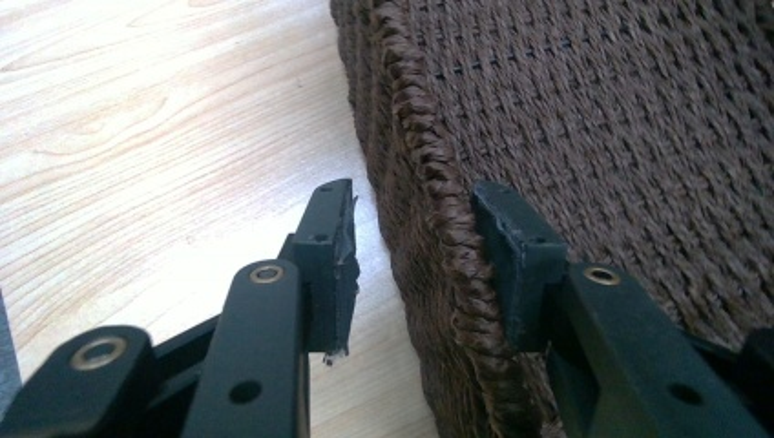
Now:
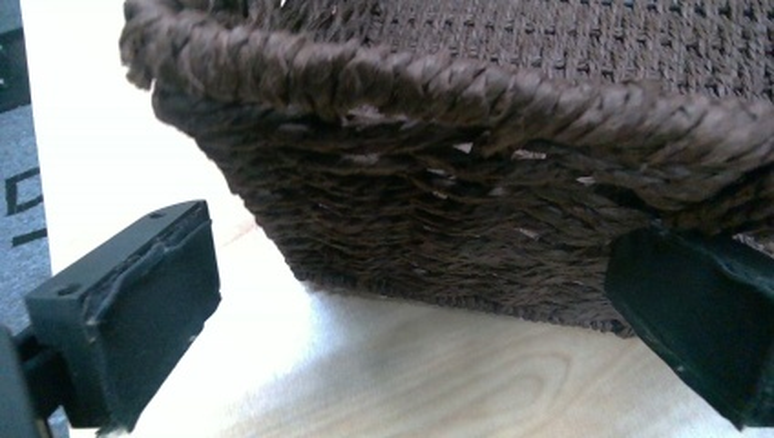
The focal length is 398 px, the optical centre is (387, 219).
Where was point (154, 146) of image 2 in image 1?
[108, 230]
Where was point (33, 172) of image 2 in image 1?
out of view
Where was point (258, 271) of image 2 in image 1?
hidden
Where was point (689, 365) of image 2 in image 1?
on the gripper
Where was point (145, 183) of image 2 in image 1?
[103, 270]
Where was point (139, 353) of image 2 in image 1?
on the gripper
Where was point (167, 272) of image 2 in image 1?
on the gripper
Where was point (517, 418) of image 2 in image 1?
out of view
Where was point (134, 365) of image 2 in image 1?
on the gripper
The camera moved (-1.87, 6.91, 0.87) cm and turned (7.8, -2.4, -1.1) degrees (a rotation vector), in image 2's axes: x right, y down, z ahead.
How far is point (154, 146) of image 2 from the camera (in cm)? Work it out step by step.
In image 1: (108, 230)
Lens distortion: small
With the camera's turn undone = (108, 230) rotated by (-7.8, 2.4, 1.1) degrees = (128, 279)
Shift in y = 279 - 146 = 133 px
Pixels from centre = 279 - 219 = 60 px
Depth = (focal length × move down - pixels from centre × move ahead) / shift = (398 × 6.91 - 60 × 0.87) / 133 = (2750.18 - 52.2) / 133 = 2697.98 / 133 = 20.3 cm
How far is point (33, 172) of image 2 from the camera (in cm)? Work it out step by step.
In image 1: out of view, so can't triangulate
Depth ≈ 99.4 cm
